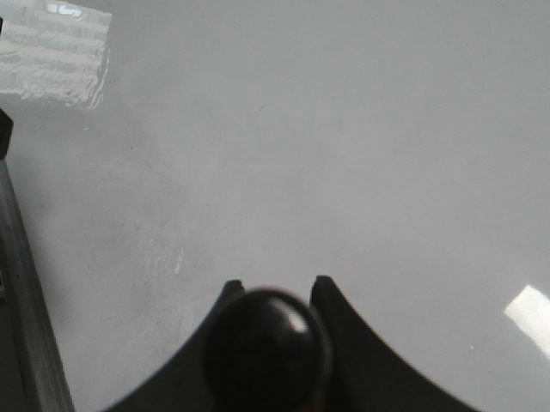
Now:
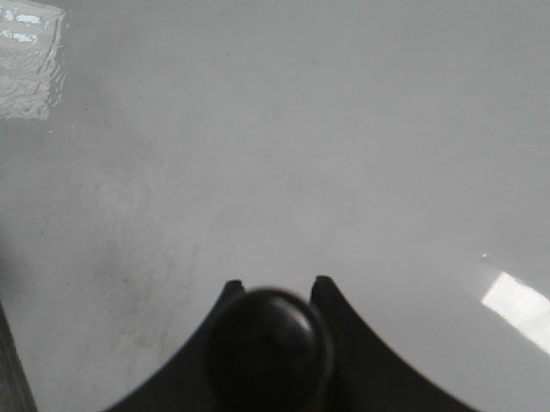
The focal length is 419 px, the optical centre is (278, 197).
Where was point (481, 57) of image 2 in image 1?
[493, 132]
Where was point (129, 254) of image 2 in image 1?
[157, 293]
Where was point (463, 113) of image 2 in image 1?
[470, 189]
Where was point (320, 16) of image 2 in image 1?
[345, 73]
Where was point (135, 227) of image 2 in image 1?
[164, 267]
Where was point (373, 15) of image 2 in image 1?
[395, 77]
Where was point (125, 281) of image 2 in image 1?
[153, 318]
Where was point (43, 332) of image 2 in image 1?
[81, 358]
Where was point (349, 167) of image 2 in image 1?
[359, 231]
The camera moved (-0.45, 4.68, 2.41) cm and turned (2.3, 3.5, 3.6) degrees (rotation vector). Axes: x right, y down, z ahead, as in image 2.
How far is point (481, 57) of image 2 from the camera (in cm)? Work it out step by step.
Same point in image 1: (493, 132)
Lens distortion: small
With the camera's turn undone = (493, 132) rotated by (-2.3, -3.5, -3.6) degrees = (457, 139)
Disparity in y = 139 − 57 = 82 px
Pixels from centre = 139 − 197 = -58 px
Depth = (focal length × move down − pixels from centre × move ahead) / disparity = (419 × 4.68 − (-58) × 2.41) / 82 = (1960.92 − (-139.78)) / 82 = 2100.7 / 82 = 25.6 cm
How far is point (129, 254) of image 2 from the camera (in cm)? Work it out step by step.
Same point in image 1: (157, 293)
Lens distortion: small
With the camera's turn undone = (157, 293) rotated by (-2.3, -3.5, -3.6) degrees = (134, 321)
Disparity in y = 321 − 254 = 67 px
Pixels from centre = 321 − 197 = 124 px
Depth = (focal length × move down − pixels from centre × move ahead) / disparity = (419 × 4.68 − 124 × 2.41) / 67 = (1960.92 − 298.84) / 67 = 1662.08 / 67 = 24.8 cm
